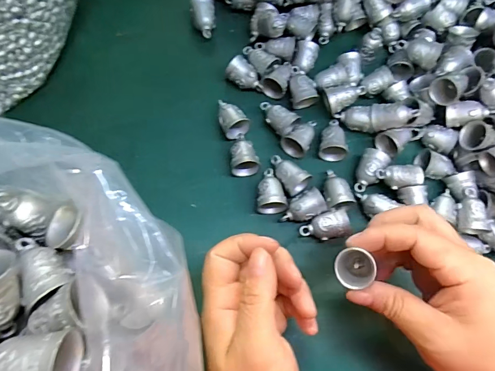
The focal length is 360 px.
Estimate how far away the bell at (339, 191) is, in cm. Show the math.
Endpoints: (331, 170), (331, 208)
Real size ≈ 3.2 cm
Size in the image = 208 − 170 = 38 px
Depth = focal length × real size ÷ size in the image = 360 × 3.2 ÷ 38 = 30.3 cm
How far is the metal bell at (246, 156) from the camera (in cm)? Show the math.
Endpoints: (242, 135), (242, 177)
Real size ≈ 3.6 cm
Size in the image = 177 − 135 = 42 px
Depth = focal length × real size ÷ size in the image = 360 × 3.6 ÷ 42 = 30.9 cm
